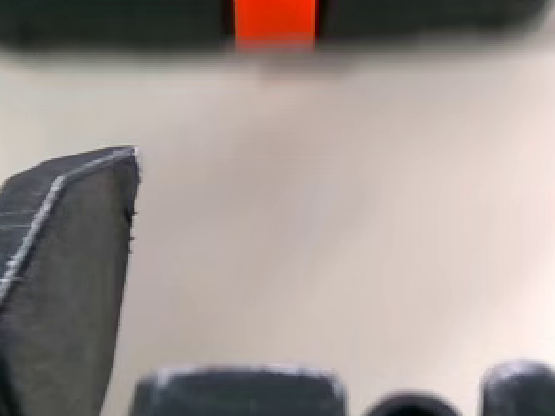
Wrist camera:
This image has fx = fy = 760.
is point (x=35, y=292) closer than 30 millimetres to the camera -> No.
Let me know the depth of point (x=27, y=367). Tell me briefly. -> I'd estimate 68 millimetres.
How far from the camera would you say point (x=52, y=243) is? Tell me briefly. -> Depth: 74 millimetres.
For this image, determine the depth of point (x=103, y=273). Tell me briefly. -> 88 millimetres from the camera.
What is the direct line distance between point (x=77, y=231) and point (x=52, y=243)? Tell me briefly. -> Somewhere around 6 millimetres.
